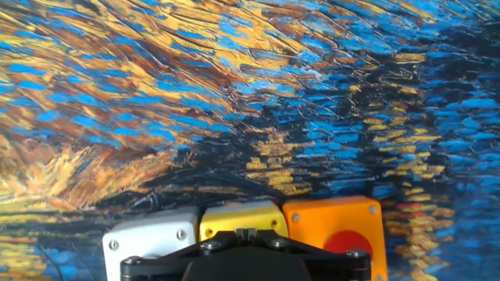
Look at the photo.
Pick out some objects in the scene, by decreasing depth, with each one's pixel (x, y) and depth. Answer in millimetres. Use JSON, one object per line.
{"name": "yellow box", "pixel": [263, 215], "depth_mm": 294}
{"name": "orange box", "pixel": [340, 225], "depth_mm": 289}

